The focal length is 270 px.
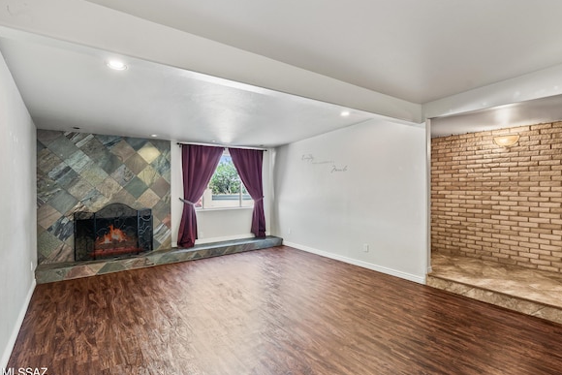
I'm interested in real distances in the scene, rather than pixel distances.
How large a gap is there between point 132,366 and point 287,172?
485 cm

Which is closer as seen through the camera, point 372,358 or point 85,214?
point 372,358

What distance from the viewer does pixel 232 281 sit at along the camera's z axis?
13.2 ft

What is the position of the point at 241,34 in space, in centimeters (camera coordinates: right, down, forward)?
(-28, -109, 192)

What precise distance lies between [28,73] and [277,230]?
5368 mm

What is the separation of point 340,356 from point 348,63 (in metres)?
2.48

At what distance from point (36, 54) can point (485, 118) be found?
5004 millimetres

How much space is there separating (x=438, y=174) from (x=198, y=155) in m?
4.87

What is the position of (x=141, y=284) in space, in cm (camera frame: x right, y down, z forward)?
(-202, 140, 389)

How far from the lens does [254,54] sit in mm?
2193

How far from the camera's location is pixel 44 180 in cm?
432

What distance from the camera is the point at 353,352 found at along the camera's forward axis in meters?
2.27

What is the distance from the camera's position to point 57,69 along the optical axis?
2278 mm

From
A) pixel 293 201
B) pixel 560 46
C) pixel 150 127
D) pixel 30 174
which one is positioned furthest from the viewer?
pixel 293 201

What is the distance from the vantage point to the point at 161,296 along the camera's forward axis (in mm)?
3462

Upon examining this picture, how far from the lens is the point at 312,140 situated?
5.69 m

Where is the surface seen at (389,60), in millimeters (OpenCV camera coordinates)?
(943, -1113, 2392)

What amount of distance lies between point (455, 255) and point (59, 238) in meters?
6.83

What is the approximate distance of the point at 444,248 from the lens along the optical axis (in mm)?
5152

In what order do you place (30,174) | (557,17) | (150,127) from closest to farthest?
(557,17)
(30,174)
(150,127)

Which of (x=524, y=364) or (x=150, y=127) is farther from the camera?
(x=150, y=127)

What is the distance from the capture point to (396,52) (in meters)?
2.26

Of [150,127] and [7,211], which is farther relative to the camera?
[150,127]
